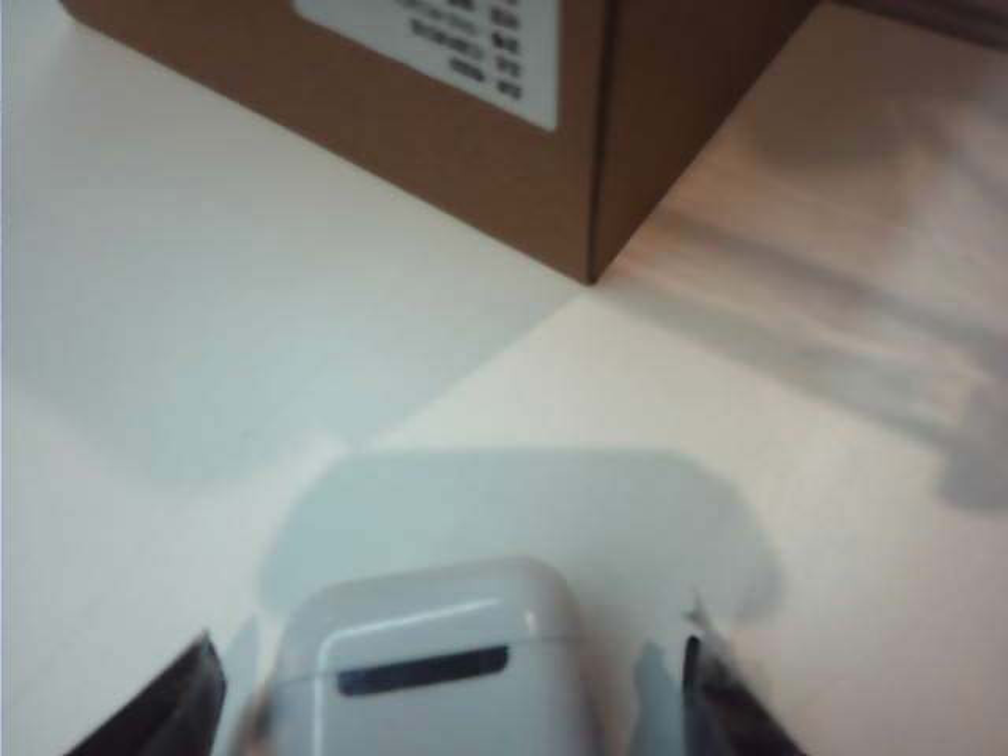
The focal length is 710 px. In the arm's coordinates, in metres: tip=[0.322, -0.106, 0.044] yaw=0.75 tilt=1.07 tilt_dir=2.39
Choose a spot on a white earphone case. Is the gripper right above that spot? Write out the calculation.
White earphone case: pixel (433, 662)
Going straight down, the gripper lands at: (471, 692)
Offset right in the image ≈ -0.006 m
Offset up in the image ≈ 0.004 m
Image right, in the arm's axes = (cos(yaw), sin(yaw)) = (cos(0.75), sin(0.75)) = (0.732, 0.682)
Image up, in the arm's axes = (-sin(yaw), cos(yaw)) = (-0.682, 0.732)
Move = offset right × image right + offset up × image up = -0.006 × (0.732, 0.682) + 0.004 × (-0.682, 0.732) = (-0.007, -0.001) m
New position = tip + move = (0.322, -0.106) + (-0.007, -0.001) = (0.315, -0.107) m
Length of the move = √((-0.007)² + (-0.001)²) = 0.007 m
Lined up (within 0.02 m)? 0.007 < 0.02, so yes
